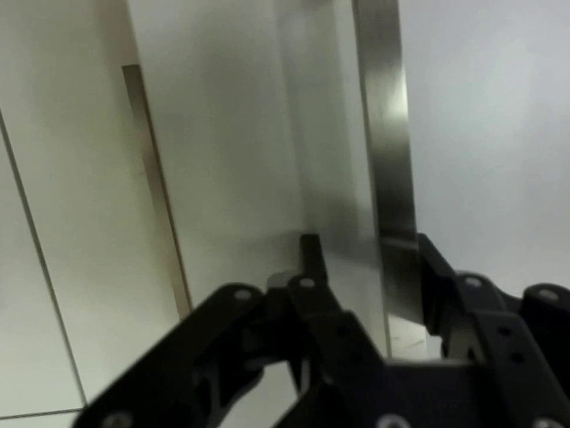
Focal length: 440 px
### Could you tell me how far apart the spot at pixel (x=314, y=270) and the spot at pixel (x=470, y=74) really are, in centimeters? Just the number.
11.1

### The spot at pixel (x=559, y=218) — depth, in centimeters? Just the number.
19.2

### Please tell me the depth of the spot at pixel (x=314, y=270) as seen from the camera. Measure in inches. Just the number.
5.4

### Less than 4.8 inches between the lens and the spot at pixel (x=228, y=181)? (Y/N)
N

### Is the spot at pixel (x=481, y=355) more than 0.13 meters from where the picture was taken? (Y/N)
N

